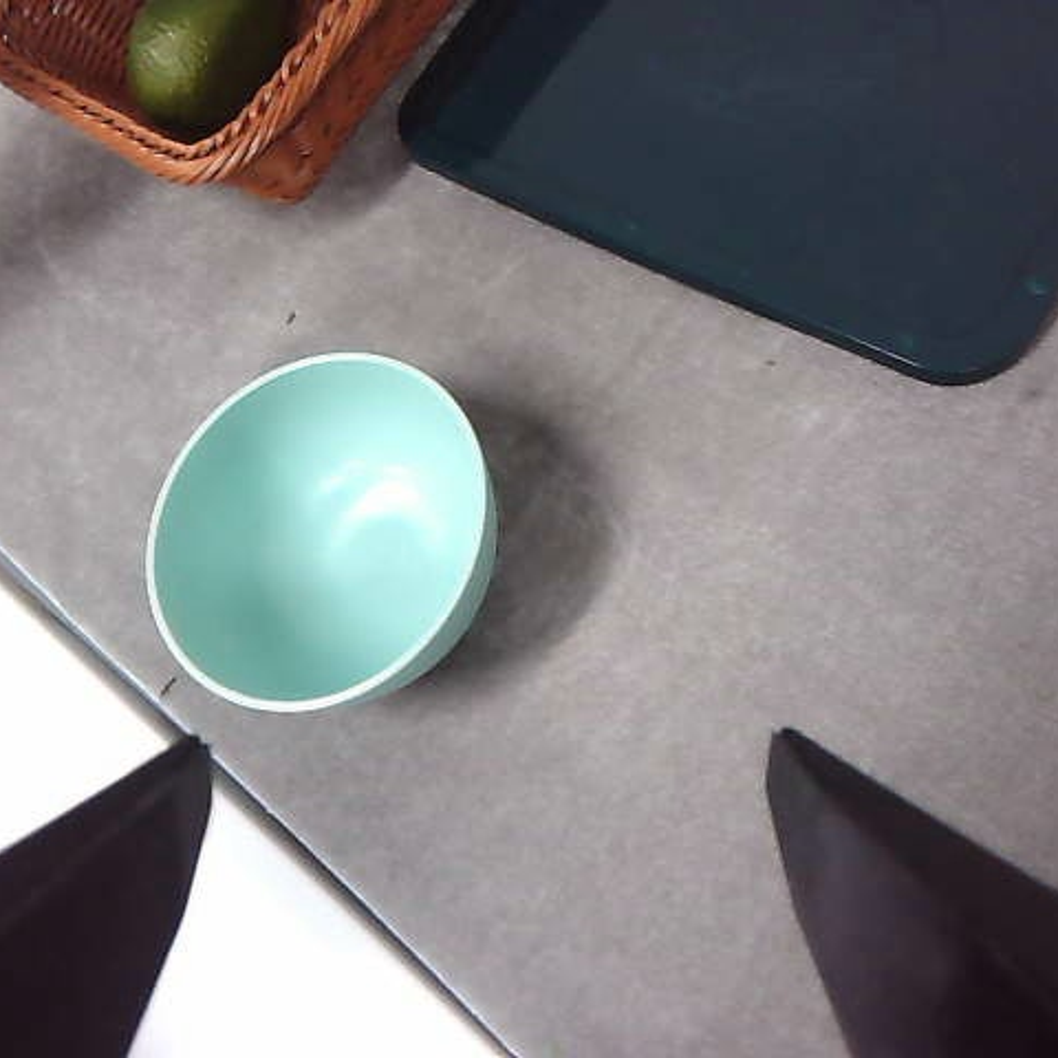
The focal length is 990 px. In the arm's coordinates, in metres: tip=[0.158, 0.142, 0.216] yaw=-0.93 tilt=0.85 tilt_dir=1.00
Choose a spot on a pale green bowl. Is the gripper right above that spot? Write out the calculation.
Pale green bowl: at (327, 532)
Where the gripper would land: (732, 884)
Gap right in the picture ≈ -0.135 m
Gap up in the picture ≈ 0.123 m
Picture right, in the arm's axes = (cos(yaw), sin(yaw)) = (cos(-0.93), sin(-0.93)) = (0.598, -0.802)
Picture up, in the arm's axes = (-sin(yaw), cos(yaw)) = (0.802, 0.598)
Move = gap right × picture right + gap up × picture up = -0.135 × (0.598, -0.802) + 0.123 × (0.802, 0.598) = (0.018, 0.182) m
Target = tip + move = (0.158, 0.142) + (0.018, 0.182) = (0.176, 0.324) m
Length of the move = √(0.018² + 0.182²) = 0.183 m
Lined up (within 0.02 m)? 0.183 ≥ 0.02, so no
